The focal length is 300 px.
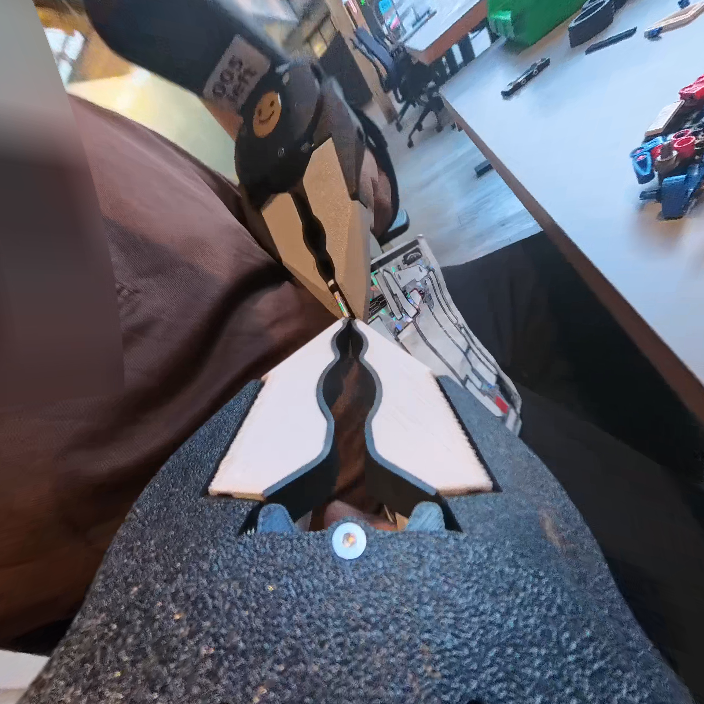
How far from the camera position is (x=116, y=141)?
259 mm

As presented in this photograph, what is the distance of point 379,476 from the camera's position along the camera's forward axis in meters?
0.07

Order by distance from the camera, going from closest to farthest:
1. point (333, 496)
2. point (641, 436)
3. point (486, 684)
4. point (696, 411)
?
1. point (486, 684)
2. point (696, 411)
3. point (333, 496)
4. point (641, 436)

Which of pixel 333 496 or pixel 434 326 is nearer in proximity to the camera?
pixel 434 326

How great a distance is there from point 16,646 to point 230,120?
0.41m

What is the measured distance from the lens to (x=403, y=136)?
11.572 feet

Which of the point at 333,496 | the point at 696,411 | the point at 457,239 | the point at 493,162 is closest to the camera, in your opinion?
the point at 696,411

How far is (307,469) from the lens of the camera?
0.222ft

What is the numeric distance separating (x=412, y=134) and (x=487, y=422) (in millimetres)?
3884

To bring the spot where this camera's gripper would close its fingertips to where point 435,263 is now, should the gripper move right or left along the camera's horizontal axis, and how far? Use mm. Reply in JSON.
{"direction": "right", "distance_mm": 62}

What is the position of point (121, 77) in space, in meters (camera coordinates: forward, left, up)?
(3.320, 2.586, 3.085)

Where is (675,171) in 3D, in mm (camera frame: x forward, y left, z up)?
(165, -181, 101)

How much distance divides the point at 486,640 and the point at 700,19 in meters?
0.49

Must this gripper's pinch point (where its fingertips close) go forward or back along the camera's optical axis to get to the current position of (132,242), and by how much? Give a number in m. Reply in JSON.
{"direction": "forward", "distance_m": 0.074}

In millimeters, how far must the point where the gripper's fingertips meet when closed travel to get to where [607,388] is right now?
386

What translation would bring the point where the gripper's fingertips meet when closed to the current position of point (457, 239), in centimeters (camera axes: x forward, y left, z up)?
(137.5, -54.8, 56.9)

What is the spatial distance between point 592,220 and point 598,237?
2.0 centimetres

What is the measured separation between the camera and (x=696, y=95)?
0.18 metres

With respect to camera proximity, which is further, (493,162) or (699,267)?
(493,162)

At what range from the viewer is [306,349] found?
11.1 cm

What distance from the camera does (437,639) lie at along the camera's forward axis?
0.135ft

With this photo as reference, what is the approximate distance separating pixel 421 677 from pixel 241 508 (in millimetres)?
40

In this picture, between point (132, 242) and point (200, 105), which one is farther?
point (200, 105)

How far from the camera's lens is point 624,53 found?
0.987 feet

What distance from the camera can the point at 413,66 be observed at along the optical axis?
8.908ft

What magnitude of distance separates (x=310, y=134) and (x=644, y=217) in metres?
0.20

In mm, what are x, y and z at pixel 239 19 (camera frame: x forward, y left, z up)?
(145, 55, 163)
